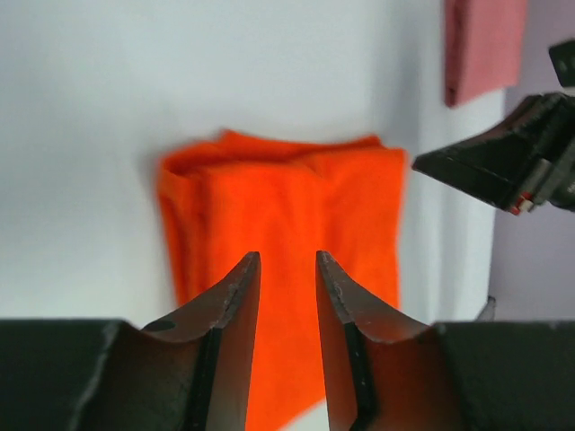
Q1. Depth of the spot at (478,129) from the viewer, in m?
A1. Depth: 0.545 m.

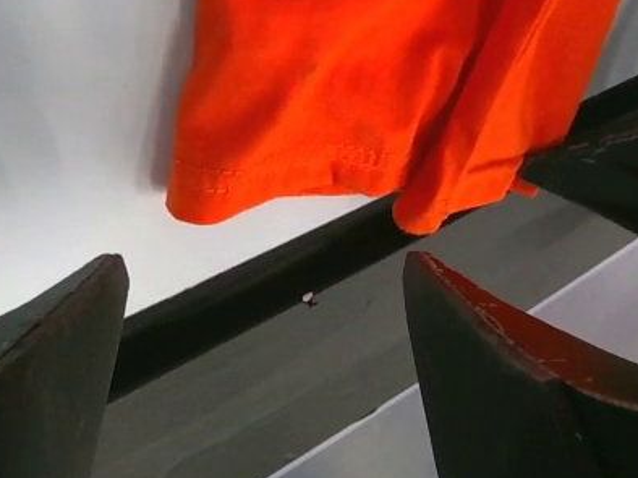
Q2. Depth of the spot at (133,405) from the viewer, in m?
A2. Depth: 0.241 m.

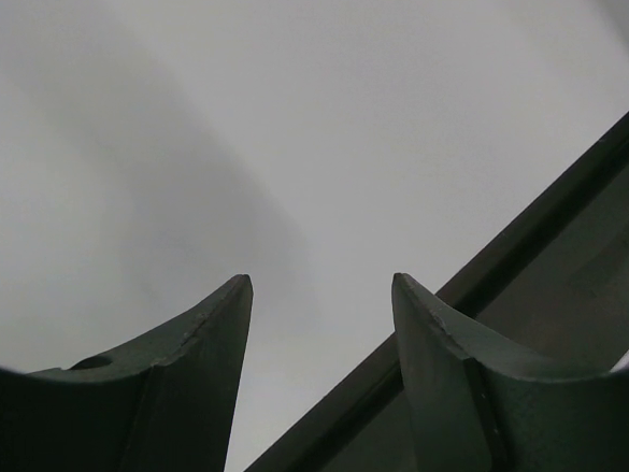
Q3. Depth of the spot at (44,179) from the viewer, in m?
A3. Depth: 0.240 m.

